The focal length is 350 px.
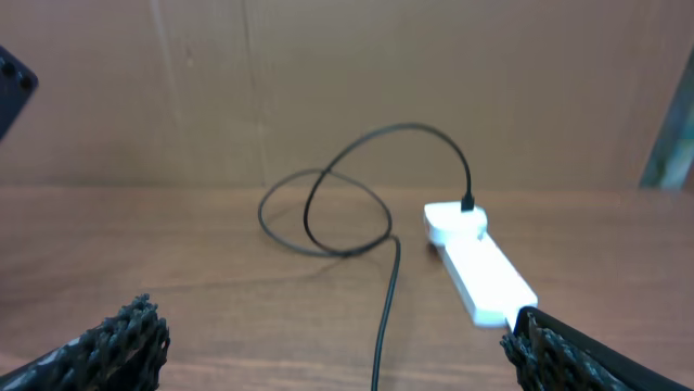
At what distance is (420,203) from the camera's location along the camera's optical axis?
1.859 ft

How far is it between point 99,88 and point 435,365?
65.9cm

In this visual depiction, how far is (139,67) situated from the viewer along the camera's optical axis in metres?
0.572

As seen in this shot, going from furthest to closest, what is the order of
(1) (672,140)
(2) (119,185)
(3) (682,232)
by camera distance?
(2) (119,185), (1) (672,140), (3) (682,232)

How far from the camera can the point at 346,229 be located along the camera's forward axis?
498 mm

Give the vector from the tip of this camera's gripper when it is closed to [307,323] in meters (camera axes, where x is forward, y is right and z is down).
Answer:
(0.247, -0.035, 0.091)

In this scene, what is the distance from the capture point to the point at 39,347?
325 millimetres

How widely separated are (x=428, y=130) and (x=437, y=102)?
4.8 centimetres

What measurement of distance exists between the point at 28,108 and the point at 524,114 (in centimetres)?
85.2

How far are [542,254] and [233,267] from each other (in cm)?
37.9

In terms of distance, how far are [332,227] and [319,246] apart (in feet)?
0.200

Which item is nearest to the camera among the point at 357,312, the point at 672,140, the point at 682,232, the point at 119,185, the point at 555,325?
the point at 555,325

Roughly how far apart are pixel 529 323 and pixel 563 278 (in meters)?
0.366

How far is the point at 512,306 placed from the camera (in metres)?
0.323

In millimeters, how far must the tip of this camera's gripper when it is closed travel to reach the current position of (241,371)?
246

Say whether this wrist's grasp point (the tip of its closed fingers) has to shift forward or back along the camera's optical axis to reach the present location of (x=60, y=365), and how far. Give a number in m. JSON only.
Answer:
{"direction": "back", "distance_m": 0.033}

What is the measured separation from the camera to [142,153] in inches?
25.08

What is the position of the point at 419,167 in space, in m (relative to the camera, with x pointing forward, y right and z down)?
(0.617, 0.132, -0.045)

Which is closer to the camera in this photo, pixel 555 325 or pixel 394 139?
pixel 555 325

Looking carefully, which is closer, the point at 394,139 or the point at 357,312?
the point at 357,312

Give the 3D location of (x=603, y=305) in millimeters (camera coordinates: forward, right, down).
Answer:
(350, 261, 112)

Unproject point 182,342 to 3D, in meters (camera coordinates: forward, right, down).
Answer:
(0.325, -0.150, 0.138)

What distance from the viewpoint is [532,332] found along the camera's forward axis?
0.086 m

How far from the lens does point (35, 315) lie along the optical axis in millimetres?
362

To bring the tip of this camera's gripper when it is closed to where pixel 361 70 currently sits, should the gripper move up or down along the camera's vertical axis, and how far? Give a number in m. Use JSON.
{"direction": "up", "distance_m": 0.229}

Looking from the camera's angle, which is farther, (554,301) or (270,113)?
(270,113)

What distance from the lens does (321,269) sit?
1.367 ft
